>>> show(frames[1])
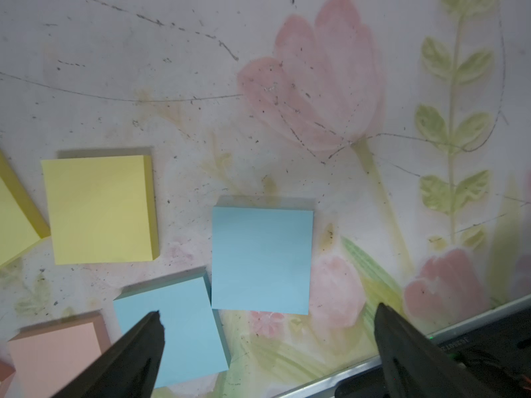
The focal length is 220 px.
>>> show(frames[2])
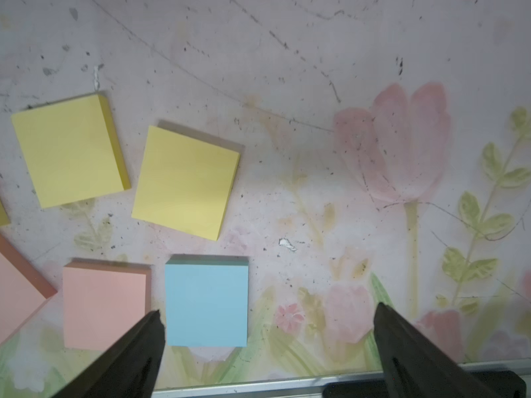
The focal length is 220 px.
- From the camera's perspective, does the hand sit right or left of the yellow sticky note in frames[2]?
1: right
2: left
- 1
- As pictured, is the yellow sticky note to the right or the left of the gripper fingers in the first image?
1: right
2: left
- 2
